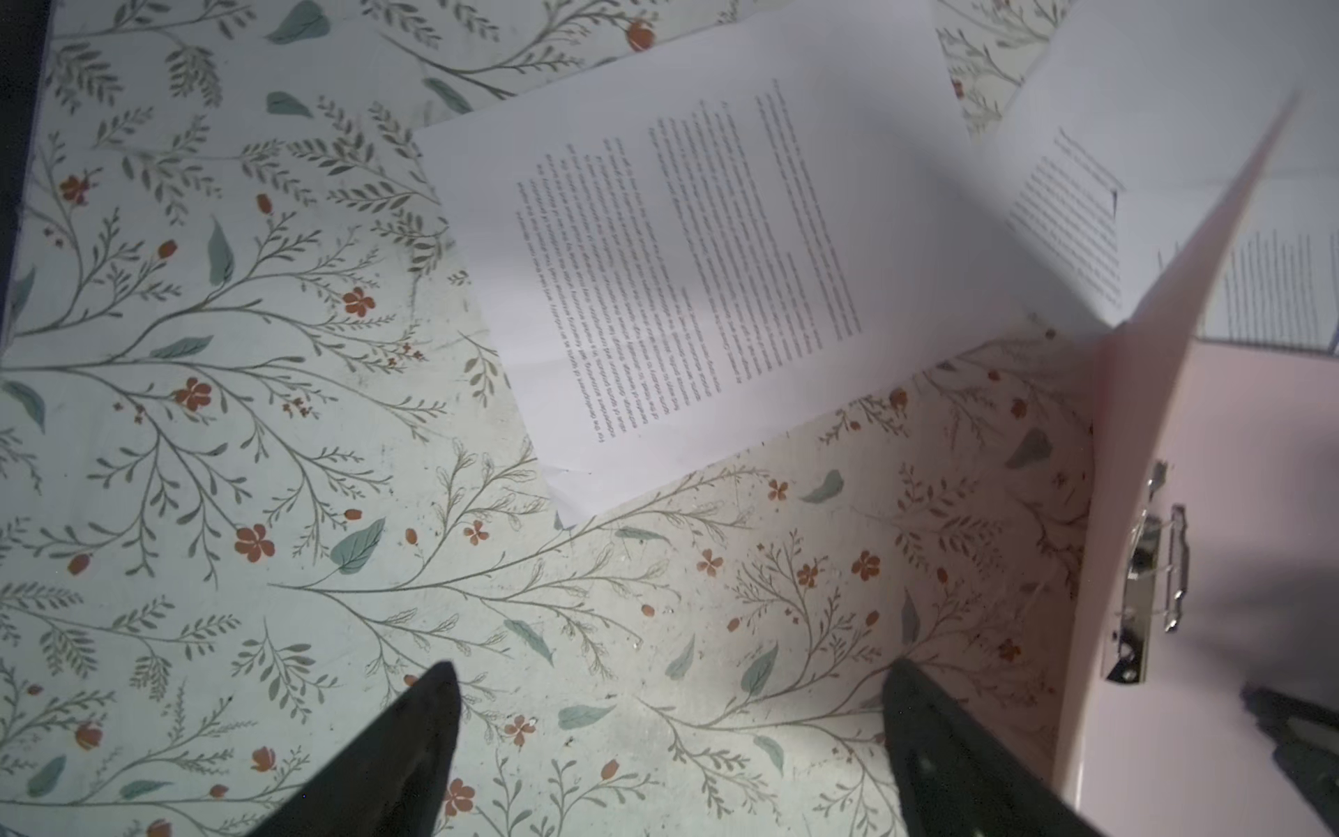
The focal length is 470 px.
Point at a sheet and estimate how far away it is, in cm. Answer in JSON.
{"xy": [732, 254], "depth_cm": 26.4}
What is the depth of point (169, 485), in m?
0.24
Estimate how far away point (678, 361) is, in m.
0.26
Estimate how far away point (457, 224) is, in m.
0.25
